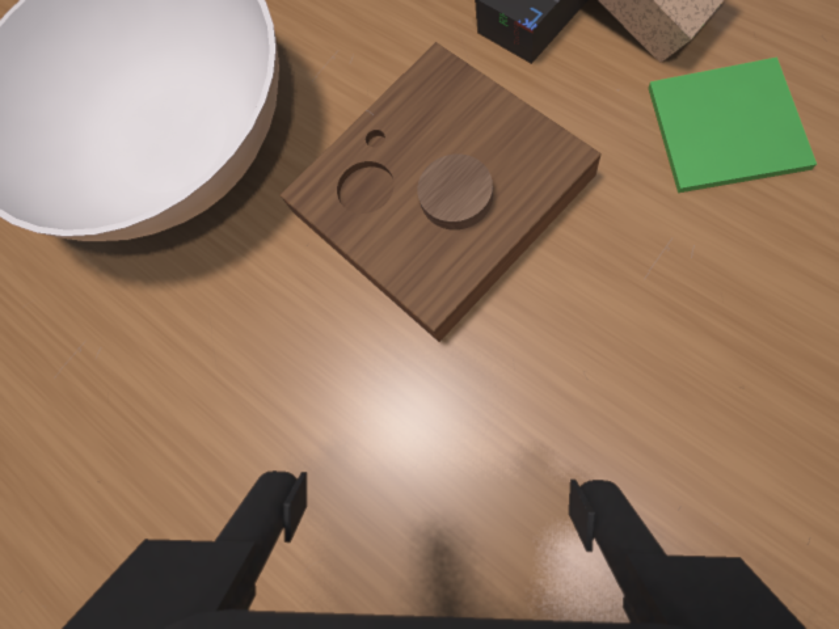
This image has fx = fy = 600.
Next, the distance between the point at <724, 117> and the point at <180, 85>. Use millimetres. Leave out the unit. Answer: 307
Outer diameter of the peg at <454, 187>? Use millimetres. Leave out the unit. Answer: 36
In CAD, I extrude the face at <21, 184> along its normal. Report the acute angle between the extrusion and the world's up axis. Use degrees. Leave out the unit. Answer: 60
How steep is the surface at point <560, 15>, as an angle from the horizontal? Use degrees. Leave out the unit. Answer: 90
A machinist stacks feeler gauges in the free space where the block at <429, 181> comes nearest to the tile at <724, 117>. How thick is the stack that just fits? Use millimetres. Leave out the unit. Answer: 37
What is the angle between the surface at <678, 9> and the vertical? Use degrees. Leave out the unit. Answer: 65
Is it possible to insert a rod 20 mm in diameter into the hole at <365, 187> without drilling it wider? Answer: Yes.
